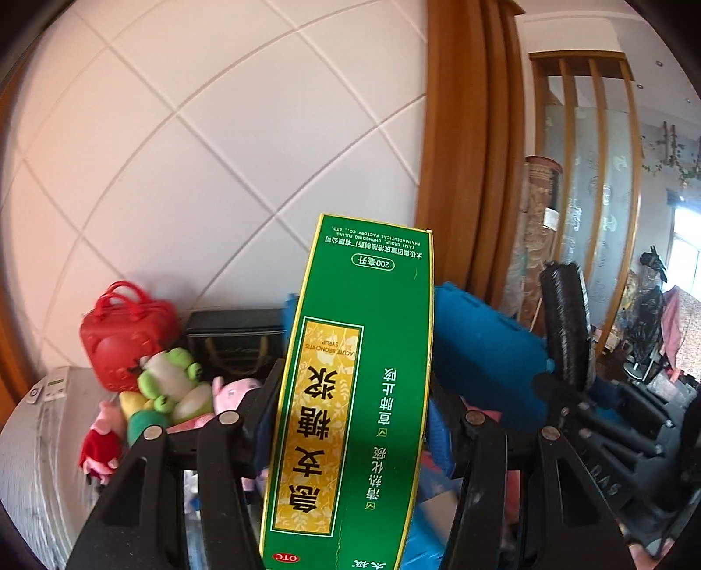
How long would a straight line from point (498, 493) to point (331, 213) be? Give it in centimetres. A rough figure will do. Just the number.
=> 76
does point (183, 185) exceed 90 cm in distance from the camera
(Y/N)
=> N.
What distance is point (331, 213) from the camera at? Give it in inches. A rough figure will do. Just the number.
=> 29
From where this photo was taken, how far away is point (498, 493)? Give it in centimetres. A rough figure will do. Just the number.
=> 4
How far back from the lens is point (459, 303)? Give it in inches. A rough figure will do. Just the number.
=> 23
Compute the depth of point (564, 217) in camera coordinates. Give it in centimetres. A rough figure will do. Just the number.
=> 100
